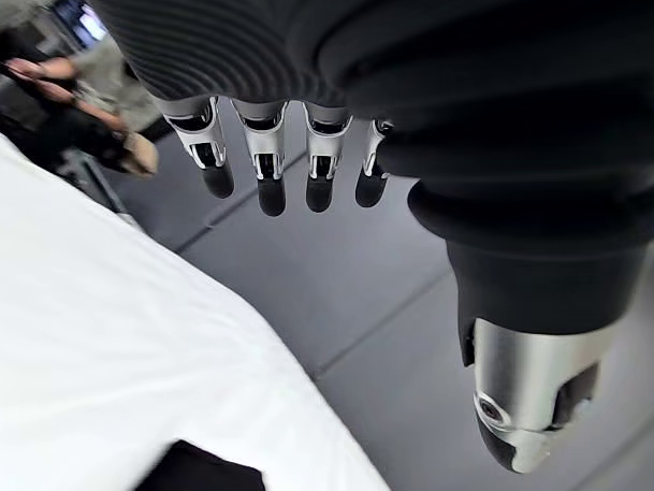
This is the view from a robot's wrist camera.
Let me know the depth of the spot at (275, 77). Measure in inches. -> ~3.4 inches.
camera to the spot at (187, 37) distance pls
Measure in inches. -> ~3.0 inches.
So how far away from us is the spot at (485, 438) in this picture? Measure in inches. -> ~4.0 inches.
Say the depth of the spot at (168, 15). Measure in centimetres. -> ~7.2 centimetres.
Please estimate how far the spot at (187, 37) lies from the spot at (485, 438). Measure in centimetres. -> ~14.1 centimetres.
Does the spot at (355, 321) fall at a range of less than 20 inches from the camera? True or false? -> False.
